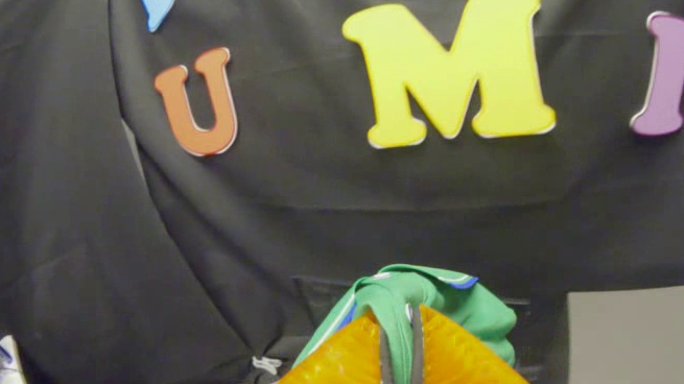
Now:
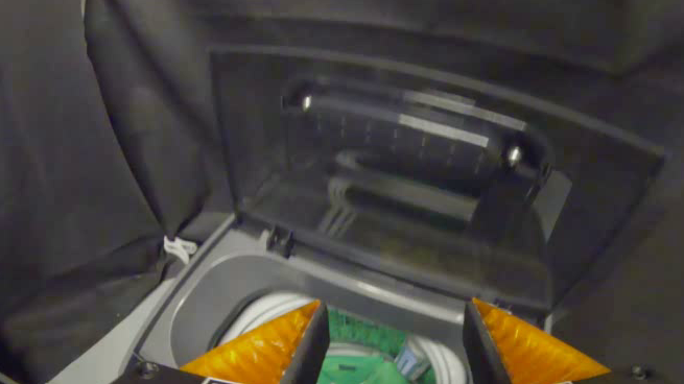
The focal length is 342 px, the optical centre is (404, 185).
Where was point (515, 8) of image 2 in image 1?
[471, 180]
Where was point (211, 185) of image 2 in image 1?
[287, 317]
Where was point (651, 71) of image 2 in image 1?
[590, 185]
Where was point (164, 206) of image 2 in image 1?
[250, 335]
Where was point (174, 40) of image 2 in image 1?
[236, 219]
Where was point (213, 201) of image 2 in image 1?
[291, 328]
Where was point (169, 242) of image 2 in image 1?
[257, 360]
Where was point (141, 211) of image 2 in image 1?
[231, 339]
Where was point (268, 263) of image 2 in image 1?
hidden
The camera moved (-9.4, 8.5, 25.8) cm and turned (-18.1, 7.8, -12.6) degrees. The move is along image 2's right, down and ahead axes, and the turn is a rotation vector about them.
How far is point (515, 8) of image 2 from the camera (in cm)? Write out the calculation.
In image 1: (471, 180)
Lens distortion: too large to triangulate
Depth by eye ≈ 41.4 cm
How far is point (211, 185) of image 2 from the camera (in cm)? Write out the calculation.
In image 1: (287, 317)
Lens distortion: too large to triangulate
Depth by eye ≈ 92.7 cm
